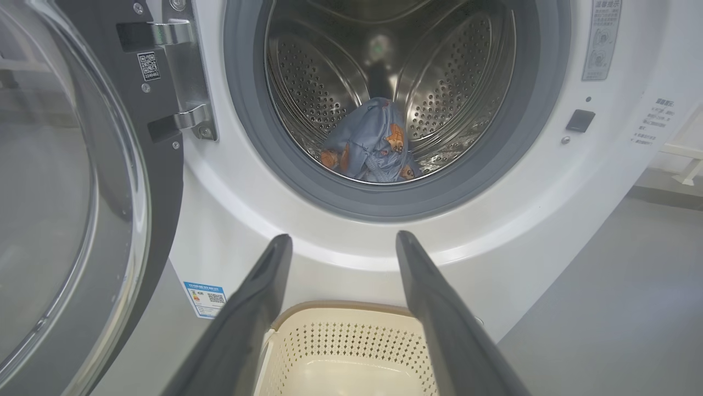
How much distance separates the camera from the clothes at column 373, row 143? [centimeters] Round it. roughly 40 centimeters
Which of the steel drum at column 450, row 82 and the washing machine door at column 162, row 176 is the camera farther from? the steel drum
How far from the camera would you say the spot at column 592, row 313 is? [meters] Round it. roughly 0.63 meters
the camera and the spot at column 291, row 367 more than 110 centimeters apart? no
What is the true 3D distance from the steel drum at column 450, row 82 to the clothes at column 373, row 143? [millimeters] roughly 280 millimeters
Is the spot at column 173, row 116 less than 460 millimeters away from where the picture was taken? yes
